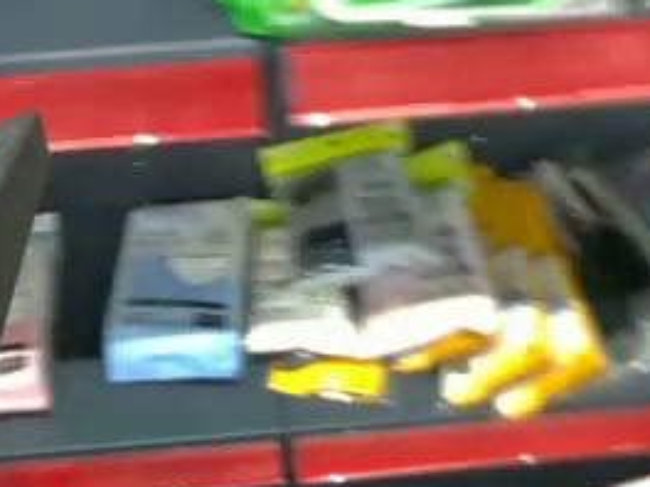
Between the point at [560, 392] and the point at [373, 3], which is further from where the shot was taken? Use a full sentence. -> Comparing the point at [373, 3] with the point at [560, 392], the object at greater depth is the point at [560, 392].
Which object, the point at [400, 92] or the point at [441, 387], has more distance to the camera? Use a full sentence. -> Of the point at [400, 92] and the point at [441, 387], the more distant from the viewpoint is the point at [441, 387].
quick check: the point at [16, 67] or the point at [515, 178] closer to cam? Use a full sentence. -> Checking the point at [16, 67] against the point at [515, 178], the one with less depth is the point at [16, 67].
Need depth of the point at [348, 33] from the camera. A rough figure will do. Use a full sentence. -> The depth of the point at [348, 33] is 14 inches.
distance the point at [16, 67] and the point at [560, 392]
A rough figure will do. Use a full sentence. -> The straight-line distance between the point at [16, 67] and the point at [560, 392] is 20 inches.
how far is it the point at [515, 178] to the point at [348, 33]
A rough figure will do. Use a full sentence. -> The Euclidean distance from the point at [515, 178] to the point at [348, 33] measures 19 inches.
